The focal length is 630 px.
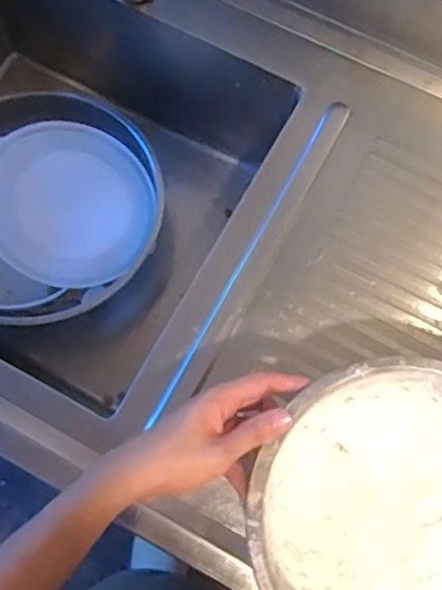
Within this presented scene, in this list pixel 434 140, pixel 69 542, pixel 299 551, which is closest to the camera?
pixel 69 542

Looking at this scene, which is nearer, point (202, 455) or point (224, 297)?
point (202, 455)

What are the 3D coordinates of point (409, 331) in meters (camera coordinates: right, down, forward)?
(0.184, 0.035, 0.610)

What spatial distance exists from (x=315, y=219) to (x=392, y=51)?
22.7 cm

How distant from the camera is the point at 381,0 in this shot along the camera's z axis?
0.746 metres

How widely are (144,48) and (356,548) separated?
0.715 meters

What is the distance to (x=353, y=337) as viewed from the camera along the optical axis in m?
0.603

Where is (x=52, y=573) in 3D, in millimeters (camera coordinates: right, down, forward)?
(-109, 180, 421)

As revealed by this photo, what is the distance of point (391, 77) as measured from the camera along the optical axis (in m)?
0.684

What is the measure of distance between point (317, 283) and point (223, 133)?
1.111 feet

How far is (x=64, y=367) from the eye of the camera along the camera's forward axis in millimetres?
888

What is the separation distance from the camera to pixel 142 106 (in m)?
0.954

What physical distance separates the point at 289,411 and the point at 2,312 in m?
0.428

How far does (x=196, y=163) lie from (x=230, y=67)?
0.533 feet

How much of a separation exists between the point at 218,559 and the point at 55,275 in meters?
0.380

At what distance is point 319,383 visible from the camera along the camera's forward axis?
48.5cm

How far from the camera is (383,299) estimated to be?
617 millimetres

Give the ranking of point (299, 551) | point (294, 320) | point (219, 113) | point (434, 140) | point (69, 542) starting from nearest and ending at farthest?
point (69, 542)
point (299, 551)
point (294, 320)
point (434, 140)
point (219, 113)

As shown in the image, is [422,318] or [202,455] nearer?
[202,455]

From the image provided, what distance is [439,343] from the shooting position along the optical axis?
60.8 cm

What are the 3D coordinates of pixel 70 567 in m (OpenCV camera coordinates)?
(-0.099, 0.180, 0.430)

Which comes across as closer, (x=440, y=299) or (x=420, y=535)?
(x=420, y=535)

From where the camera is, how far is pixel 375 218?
25.05 inches
